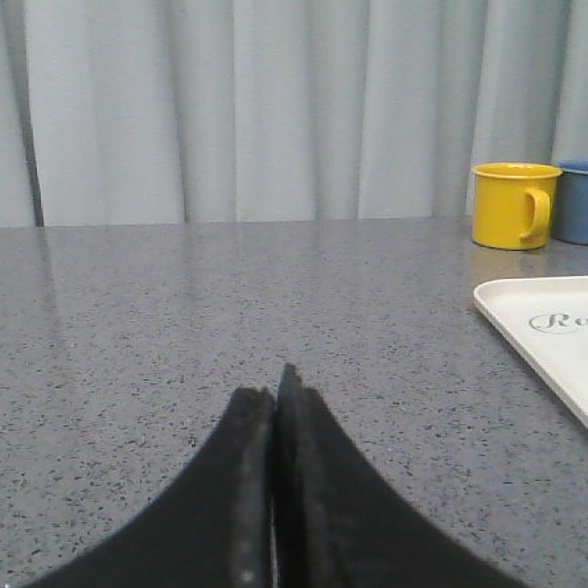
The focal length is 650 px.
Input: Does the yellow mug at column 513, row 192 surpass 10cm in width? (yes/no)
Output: No
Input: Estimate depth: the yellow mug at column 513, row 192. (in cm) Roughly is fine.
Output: 56cm
